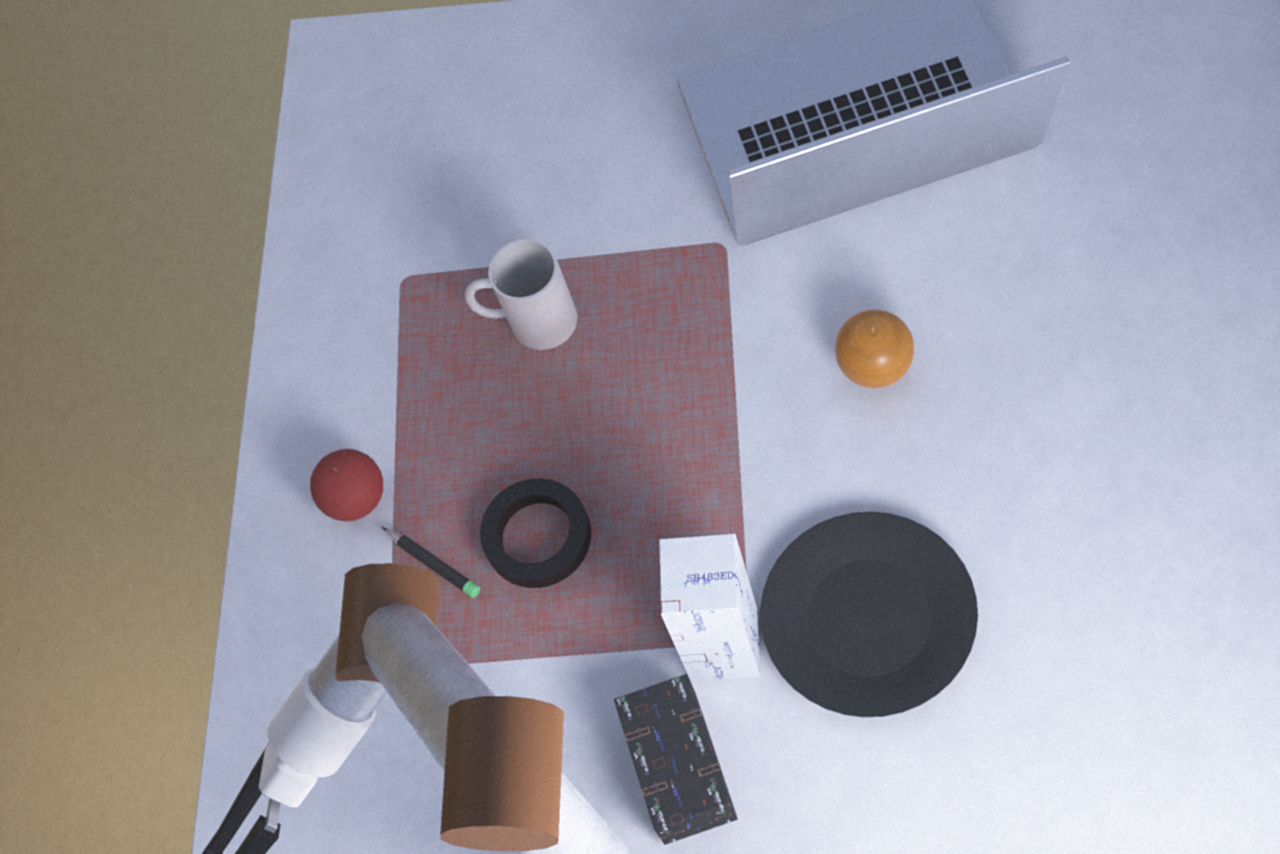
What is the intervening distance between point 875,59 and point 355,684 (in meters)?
1.069

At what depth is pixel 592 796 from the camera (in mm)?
1779

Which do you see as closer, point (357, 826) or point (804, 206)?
point (357, 826)

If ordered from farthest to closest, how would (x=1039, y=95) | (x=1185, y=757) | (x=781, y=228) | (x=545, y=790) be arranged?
(x=781, y=228) > (x=1039, y=95) > (x=1185, y=757) > (x=545, y=790)

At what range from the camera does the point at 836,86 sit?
206.8cm

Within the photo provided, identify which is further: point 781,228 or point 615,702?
point 781,228

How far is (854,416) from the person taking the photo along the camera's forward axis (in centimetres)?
190.6

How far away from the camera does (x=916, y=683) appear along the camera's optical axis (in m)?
1.763

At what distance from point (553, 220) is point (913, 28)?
46.8cm

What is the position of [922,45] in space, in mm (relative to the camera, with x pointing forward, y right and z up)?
(2073, 322, 435)

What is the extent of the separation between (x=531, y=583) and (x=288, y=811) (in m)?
0.332

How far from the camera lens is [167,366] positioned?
3085mm

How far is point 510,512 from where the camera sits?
75.17 inches

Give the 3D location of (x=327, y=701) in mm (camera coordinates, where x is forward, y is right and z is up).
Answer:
(1347, -231, -203)

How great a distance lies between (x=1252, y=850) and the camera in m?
1.663

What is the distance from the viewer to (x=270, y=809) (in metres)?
1.374

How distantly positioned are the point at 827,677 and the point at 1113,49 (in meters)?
0.800
